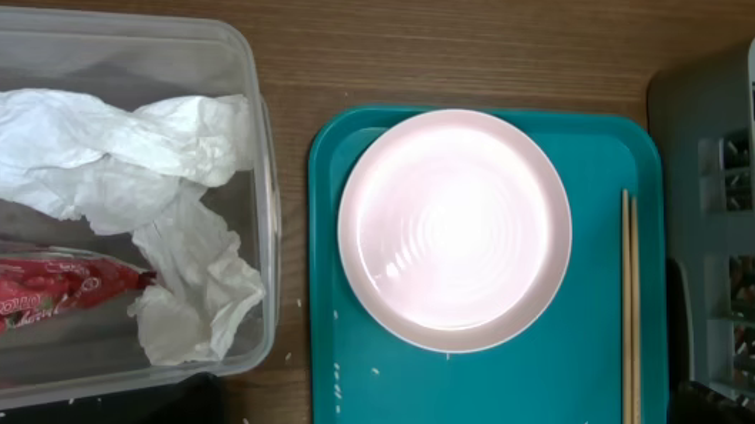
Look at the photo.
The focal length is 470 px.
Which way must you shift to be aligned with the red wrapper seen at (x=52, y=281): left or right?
left
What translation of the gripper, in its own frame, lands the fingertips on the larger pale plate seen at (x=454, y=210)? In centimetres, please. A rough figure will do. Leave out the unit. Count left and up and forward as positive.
-1, -8, 28
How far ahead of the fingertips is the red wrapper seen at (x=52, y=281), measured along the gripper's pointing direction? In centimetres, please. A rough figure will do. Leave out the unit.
14
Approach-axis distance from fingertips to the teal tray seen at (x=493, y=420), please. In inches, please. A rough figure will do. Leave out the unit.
8
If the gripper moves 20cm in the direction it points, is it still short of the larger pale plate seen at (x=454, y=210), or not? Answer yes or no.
yes
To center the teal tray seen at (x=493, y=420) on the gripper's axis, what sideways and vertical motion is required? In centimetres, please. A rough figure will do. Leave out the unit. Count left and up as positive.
-4, -23
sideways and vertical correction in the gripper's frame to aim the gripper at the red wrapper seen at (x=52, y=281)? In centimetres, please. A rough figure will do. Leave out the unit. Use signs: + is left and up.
21, -6
